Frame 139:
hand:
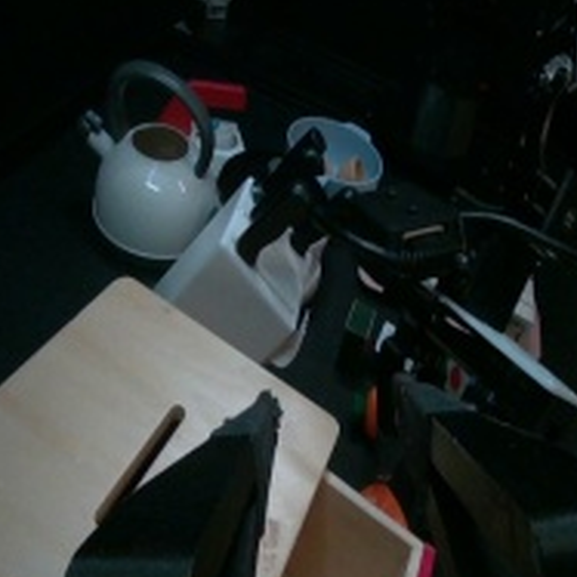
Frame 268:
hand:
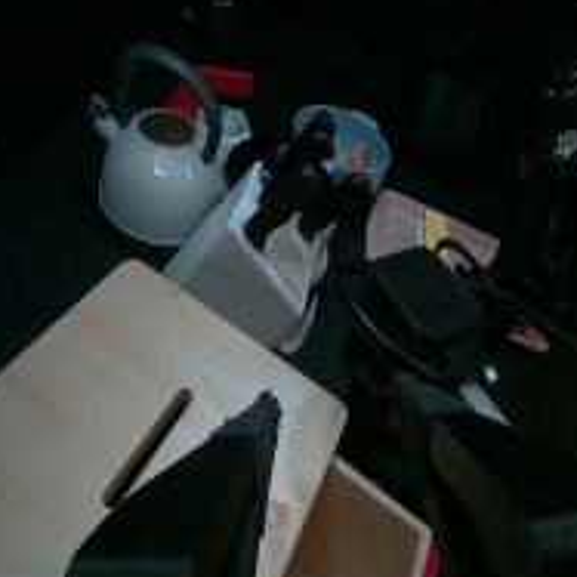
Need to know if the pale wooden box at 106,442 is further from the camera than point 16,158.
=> No
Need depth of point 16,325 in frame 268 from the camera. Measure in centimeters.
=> 35.8
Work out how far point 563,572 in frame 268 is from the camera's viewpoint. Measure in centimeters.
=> 6.6
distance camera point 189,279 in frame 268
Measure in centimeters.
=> 28.7
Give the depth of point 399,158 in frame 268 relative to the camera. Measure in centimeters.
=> 61.4
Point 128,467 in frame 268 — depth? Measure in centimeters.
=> 20.0
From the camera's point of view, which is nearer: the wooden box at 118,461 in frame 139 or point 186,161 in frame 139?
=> wooden box at 118,461 in frame 139
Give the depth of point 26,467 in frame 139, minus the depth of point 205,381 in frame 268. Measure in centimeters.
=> -3.2
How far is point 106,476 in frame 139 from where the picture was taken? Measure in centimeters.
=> 20.2
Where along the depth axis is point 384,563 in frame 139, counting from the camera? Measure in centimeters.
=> 23.1
